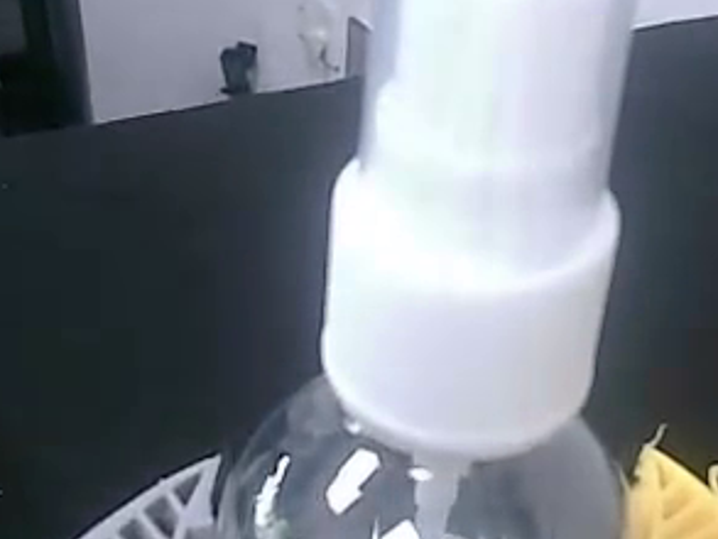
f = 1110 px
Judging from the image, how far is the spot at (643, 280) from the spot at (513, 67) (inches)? 13.9 in
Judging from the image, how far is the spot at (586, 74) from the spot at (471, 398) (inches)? 1.1 in
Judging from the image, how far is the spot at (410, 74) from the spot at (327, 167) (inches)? 16.3 in
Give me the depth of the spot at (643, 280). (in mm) 418 mm
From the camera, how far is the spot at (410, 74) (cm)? 8.1 cm
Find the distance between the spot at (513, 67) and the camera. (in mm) 78 mm
